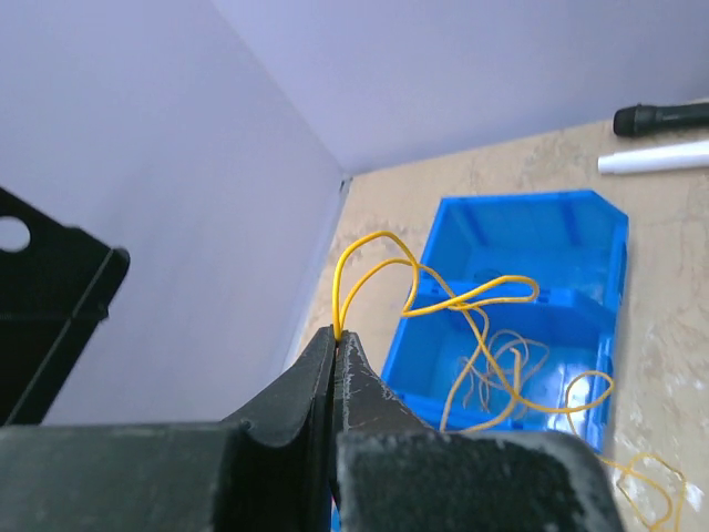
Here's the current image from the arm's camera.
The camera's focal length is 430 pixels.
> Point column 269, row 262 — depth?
31.4 inches.
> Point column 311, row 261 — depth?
34.7 inches.
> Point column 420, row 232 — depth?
30.9 inches.
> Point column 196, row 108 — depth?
27.3 inches.
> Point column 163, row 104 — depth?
25.4 inches.
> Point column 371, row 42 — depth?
28.7 inches.
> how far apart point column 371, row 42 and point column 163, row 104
Roughly 13.9 inches.
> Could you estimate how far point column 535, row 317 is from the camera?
It's 19.8 inches away.
